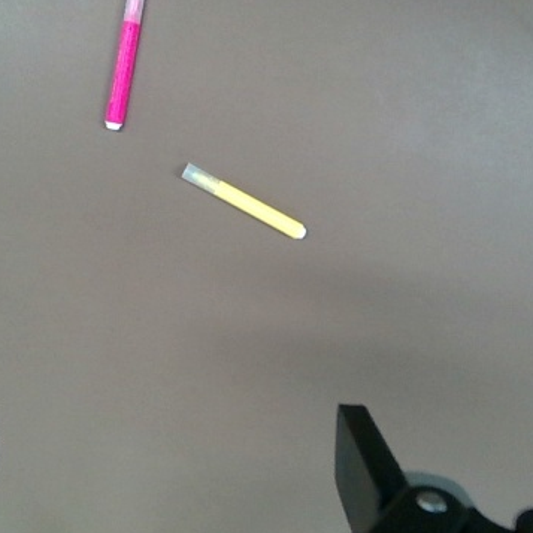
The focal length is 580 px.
side-to-side offset of the yellow pen at (199, 176) from fingertips
I need it in mm. Return JSON. Use signs: + is left.
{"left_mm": -3}

Should you shift left or right to be lined up with the magenta pen at (115, 109)? Return JSON.
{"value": "left"}

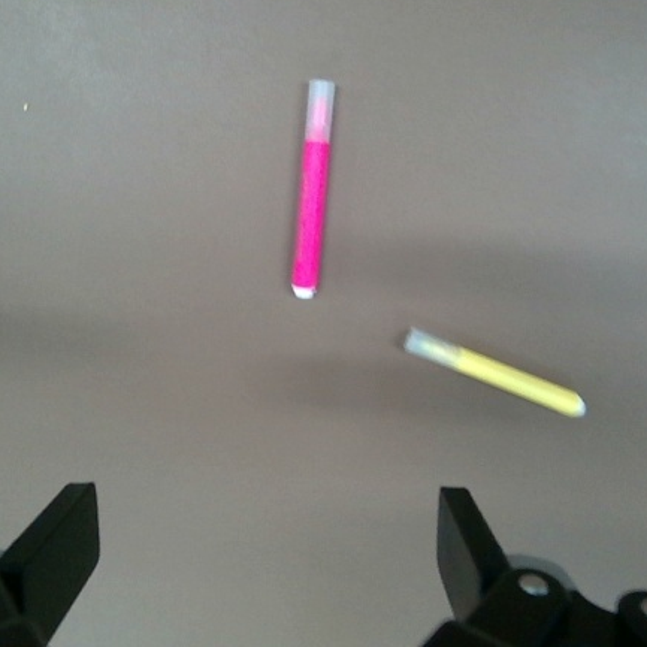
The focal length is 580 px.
side-to-side offset of the yellow pen at (420, 344) from fingertips
I need it in mm. Return JSON. Count left as positive.
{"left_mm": -86}

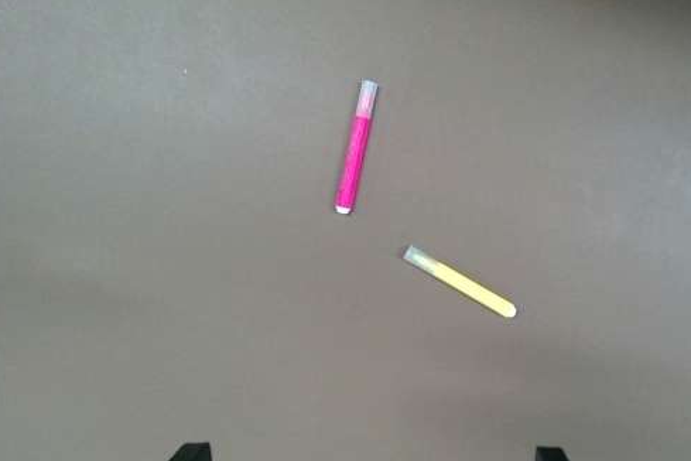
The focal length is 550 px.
side-to-side offset of the yellow pen at (417, 258) from fingertips
I need it in mm. Return JSON. Use signs: + is left.
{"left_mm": -16}

